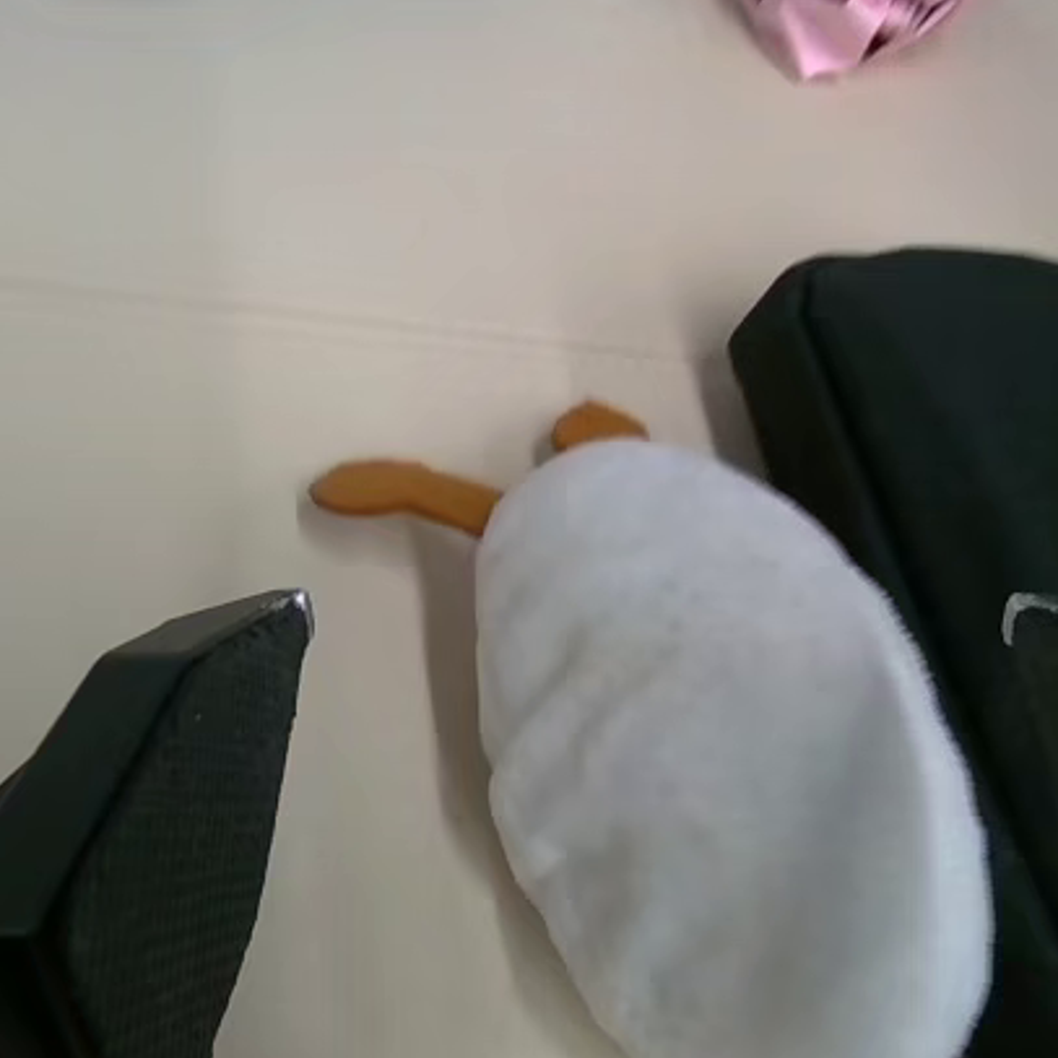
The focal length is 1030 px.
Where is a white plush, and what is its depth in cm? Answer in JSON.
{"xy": [731, 791], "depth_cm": 12.8}
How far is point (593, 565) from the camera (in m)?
0.151
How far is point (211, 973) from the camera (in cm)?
7.6
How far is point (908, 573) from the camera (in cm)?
16.9
